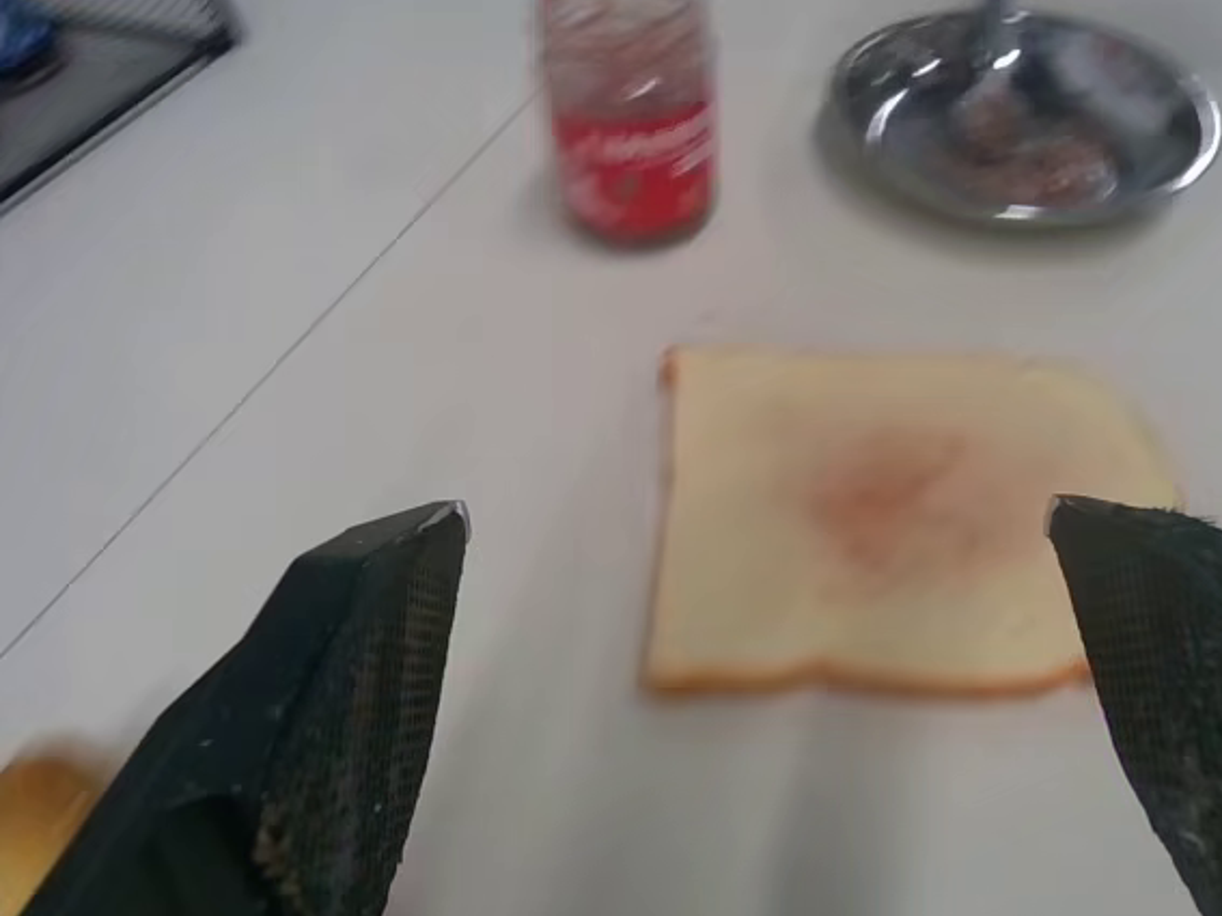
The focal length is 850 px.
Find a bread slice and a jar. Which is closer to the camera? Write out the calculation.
Bread slice: at (858, 498), depth ≈ 21.8 cm
Jar: at (626, 24), depth ≈ 24.7 cm
Depths: 21.8 < 24.7
Answer: bread slice
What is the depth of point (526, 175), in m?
0.325
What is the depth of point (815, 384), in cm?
24.2
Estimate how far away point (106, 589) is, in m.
0.221
